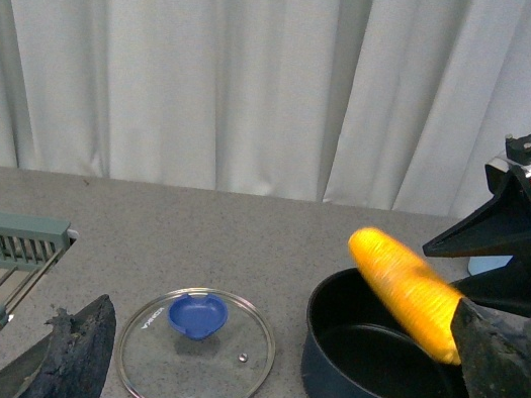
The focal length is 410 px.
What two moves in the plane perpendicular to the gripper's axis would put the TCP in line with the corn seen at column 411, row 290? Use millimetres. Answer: It's 99 millimetres to the right and 94 millimetres down in the gripper's frame.
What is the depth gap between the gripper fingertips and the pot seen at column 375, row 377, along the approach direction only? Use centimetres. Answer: About 20.9 centimetres, forward only.
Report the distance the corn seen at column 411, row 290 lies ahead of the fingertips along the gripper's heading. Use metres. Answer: 0.130 metres.
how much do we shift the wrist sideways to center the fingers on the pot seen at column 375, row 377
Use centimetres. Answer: 12.8 centimetres to the right.
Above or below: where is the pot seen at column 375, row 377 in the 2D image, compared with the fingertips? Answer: The pot seen at column 375, row 377 appears below the fingertips in the 2D image.
